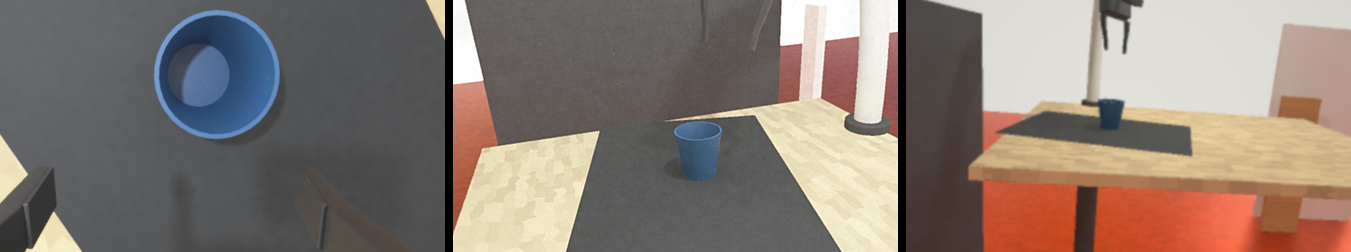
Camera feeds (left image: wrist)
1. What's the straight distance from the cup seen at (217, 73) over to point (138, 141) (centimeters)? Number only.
8.5
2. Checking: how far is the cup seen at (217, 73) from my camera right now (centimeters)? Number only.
36.3
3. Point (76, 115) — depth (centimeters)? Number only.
34.8
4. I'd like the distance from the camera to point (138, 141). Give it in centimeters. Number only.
36.0
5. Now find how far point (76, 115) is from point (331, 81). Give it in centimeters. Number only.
21.7
